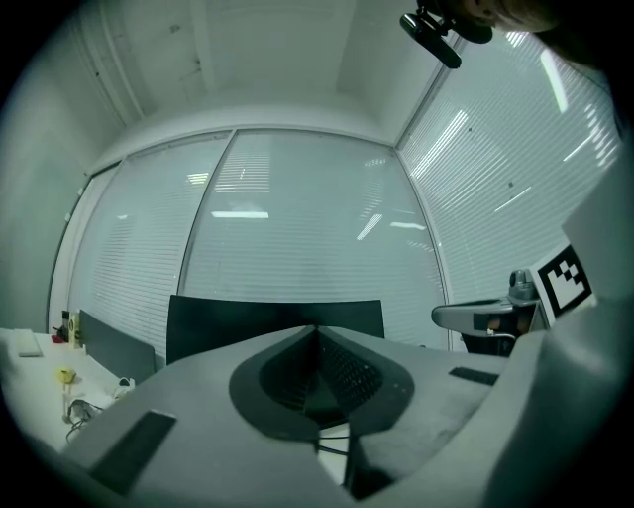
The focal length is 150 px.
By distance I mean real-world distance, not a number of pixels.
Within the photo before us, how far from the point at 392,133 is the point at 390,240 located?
109.2 cm

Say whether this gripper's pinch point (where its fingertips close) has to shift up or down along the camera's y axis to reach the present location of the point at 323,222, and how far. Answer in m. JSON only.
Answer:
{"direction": "up", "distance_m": 0.192}

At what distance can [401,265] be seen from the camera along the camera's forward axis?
2.154 ft

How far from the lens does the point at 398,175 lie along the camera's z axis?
897 mm

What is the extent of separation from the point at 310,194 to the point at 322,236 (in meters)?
0.23

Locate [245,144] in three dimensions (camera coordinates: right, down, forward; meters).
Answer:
(-0.469, -0.712, 0.794)

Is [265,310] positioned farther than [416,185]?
No

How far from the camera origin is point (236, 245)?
1.881 feet

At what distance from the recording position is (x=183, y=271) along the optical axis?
496mm

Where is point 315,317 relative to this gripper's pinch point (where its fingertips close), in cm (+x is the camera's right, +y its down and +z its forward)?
(-1.2, 11.3, 26.3)

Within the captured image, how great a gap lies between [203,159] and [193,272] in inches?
28.28

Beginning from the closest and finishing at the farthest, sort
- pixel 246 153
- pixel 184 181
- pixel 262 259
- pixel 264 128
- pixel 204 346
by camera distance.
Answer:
1. pixel 204 346
2. pixel 262 259
3. pixel 184 181
4. pixel 246 153
5. pixel 264 128

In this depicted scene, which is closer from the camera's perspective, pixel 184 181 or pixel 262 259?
pixel 262 259

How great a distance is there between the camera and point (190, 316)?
272 millimetres

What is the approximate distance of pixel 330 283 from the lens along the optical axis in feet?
1.90

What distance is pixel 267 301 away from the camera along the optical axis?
20.57 inches

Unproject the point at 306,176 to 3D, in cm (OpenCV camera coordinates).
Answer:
(-5.7, -41.8, 75.4)

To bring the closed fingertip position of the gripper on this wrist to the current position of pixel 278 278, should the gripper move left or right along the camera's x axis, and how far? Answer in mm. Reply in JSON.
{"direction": "left", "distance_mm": 154}

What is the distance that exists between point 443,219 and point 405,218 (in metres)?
0.22

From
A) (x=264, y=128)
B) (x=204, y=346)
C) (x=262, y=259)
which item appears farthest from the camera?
(x=264, y=128)

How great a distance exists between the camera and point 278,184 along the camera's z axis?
710 millimetres

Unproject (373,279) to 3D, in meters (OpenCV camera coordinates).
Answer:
(0.243, 0.111, 0.612)

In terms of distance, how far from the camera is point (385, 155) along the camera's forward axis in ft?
3.16

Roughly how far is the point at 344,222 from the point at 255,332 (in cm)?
56.8

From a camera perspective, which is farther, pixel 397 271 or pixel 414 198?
pixel 414 198

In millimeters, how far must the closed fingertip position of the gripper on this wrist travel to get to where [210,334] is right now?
328

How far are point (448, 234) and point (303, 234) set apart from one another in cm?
76.3
